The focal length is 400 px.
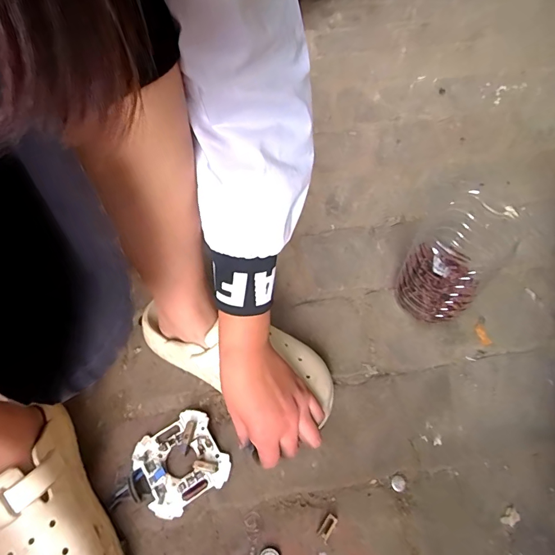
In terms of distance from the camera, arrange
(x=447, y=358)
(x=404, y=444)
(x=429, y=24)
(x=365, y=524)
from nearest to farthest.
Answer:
(x=365, y=524)
(x=404, y=444)
(x=447, y=358)
(x=429, y=24)

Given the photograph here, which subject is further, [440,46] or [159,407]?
[440,46]

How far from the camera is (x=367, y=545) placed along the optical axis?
40.3cm

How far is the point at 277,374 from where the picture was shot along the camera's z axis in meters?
0.40

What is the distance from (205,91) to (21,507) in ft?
1.22

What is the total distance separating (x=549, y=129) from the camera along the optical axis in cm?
75.3

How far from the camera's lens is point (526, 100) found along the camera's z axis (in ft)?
2.81

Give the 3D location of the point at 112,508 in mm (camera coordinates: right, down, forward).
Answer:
(-170, 237, 409)

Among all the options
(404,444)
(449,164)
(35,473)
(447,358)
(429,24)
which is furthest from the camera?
(429,24)

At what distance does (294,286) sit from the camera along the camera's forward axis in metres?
0.56

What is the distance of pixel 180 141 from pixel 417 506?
0.43m

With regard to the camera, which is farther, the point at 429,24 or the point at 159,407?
the point at 429,24

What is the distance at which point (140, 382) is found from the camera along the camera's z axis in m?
0.49

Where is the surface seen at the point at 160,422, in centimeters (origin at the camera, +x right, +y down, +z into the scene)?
(-13.6, 16.9, 46.4)

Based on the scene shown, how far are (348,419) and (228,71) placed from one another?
1.261ft

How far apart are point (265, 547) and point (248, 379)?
6.96 inches

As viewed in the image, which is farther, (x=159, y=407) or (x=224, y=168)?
(x=159, y=407)

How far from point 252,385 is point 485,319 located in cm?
34.3

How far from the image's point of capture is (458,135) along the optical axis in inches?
29.86

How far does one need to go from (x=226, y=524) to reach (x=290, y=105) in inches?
16.02

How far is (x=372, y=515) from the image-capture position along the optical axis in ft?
1.36

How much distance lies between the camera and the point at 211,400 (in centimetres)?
48.1

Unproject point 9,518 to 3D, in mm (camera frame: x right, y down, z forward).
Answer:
(-227, 204, 336)
